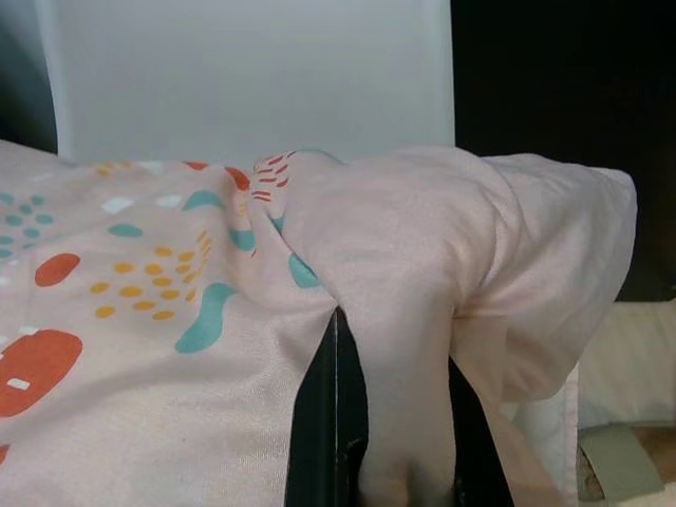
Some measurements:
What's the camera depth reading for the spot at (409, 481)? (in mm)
66 millimeters
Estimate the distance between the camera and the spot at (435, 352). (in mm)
74 millimeters
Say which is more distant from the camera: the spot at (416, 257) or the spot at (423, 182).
the spot at (423, 182)
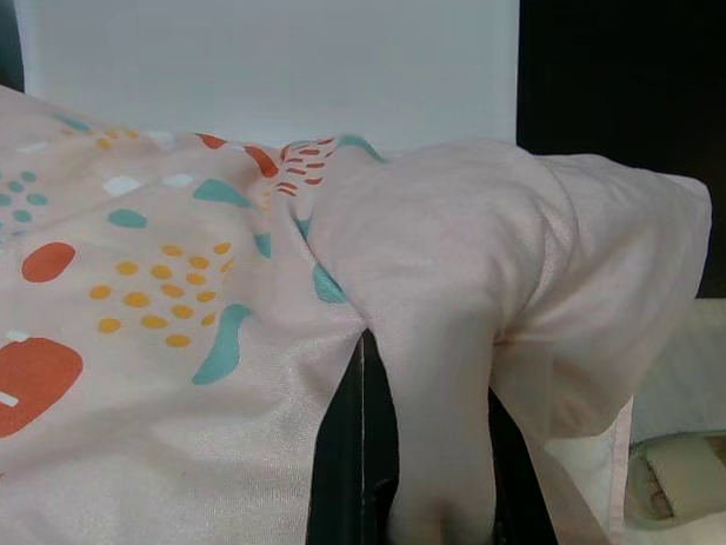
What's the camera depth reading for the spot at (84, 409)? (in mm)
118 millimeters
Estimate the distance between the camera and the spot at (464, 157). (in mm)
143 millimeters
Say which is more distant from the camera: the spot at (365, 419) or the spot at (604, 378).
the spot at (604, 378)
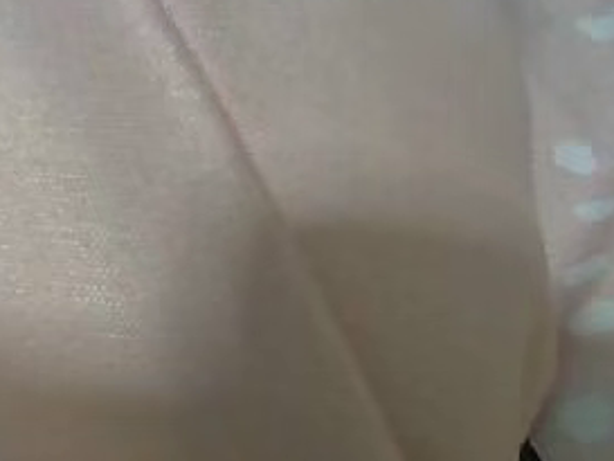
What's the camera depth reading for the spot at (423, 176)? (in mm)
80 millimeters
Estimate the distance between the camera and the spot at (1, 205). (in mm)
63 millimeters
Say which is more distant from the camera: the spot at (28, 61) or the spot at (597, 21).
the spot at (597, 21)
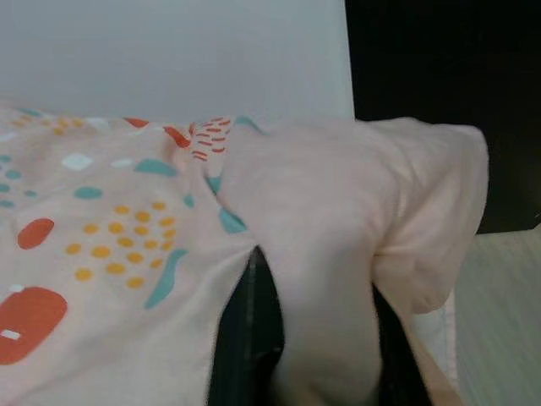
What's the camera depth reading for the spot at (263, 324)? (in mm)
69 millimeters
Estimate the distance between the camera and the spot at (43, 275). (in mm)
124 millimeters
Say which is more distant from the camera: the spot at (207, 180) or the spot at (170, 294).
the spot at (207, 180)
